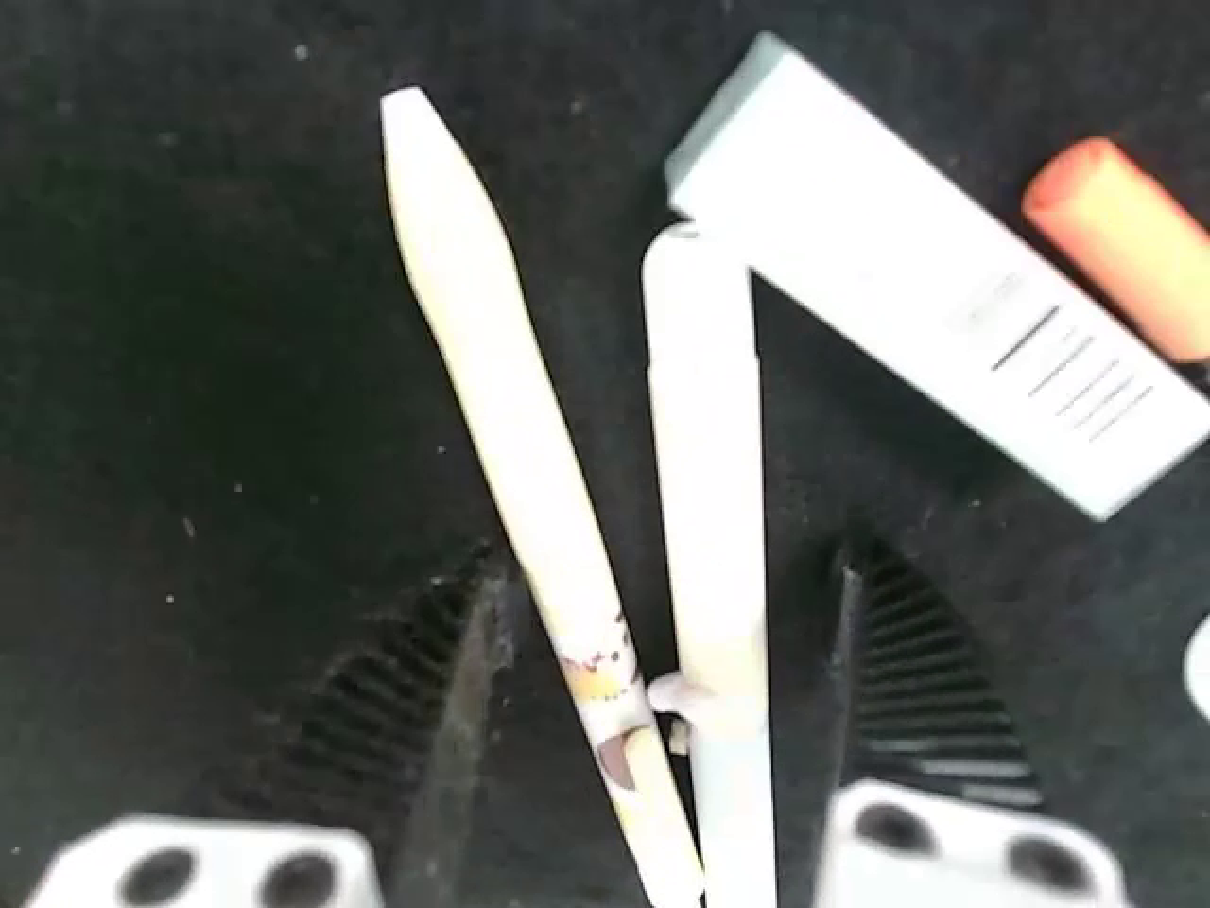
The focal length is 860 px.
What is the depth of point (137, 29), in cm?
8.8
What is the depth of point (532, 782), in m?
0.145
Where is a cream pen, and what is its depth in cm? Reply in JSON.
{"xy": [507, 426], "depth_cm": 10.3}
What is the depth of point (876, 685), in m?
0.094
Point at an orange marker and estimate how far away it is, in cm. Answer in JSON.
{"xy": [1116, 235], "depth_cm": 8.8}
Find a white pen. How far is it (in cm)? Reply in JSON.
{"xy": [704, 436], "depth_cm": 10.1}
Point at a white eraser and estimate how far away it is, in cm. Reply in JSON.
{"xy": [946, 284], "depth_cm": 9.1}
